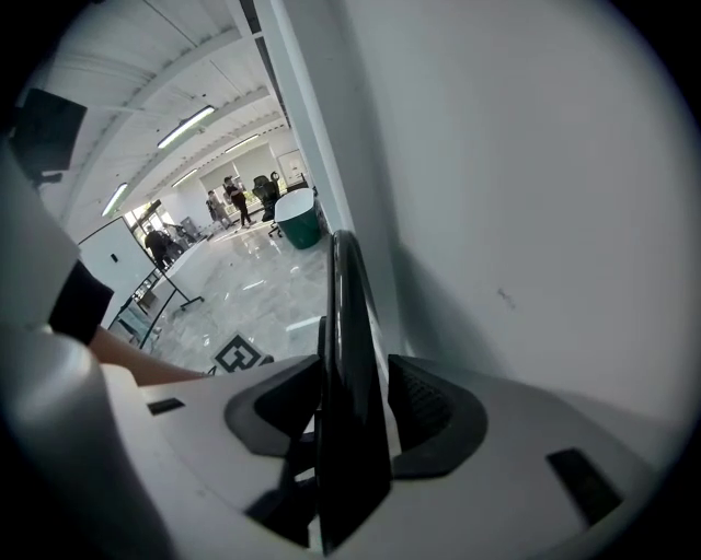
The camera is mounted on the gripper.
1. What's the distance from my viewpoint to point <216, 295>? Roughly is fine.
7 ft
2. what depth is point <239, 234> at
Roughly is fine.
15 ft
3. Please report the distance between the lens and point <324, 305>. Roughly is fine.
5 ft
